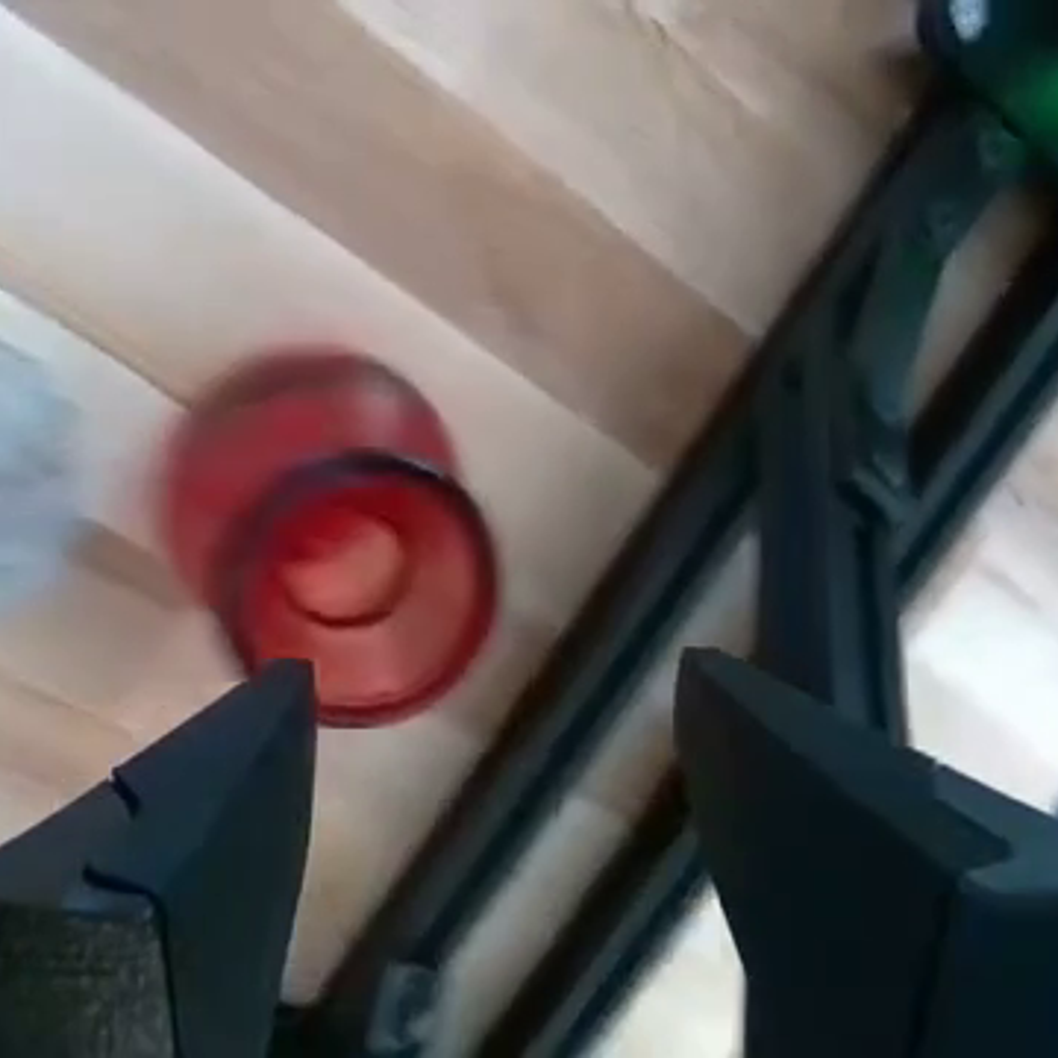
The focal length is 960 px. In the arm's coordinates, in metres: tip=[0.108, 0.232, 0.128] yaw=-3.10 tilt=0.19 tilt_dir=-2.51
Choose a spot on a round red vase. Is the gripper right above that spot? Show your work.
Round red vase: at (321, 518)
Going straight down, the gripper lands at: (378, 487)
Gap right in the picture ≈ -0.012 m
Gap up in the picture ≈ -0.009 m
Picture right, in the arm's axes = (cos(yaw), sin(yaw)) = (cos(-3.10), sin(-3.10)) = (-0.999, -0.042)
Picture up, in the arm's axes = (-sin(yaw), cos(yaw)) = (0.042, -0.999)
Move = gap right × picture right + gap up × picture up = -0.012 × (-0.999, -0.042) + (-0.009) × (0.042, -0.999) = (0.012, 0.009) m
Target = tip + move = (0.108, 0.232) + (0.012, 0.009) = (0.120, 0.241) m
Distance to move = √(0.012² + 0.009²) = 0.015 m
Lined up (within 0.02 m)? 0.015 < 0.02, so yes
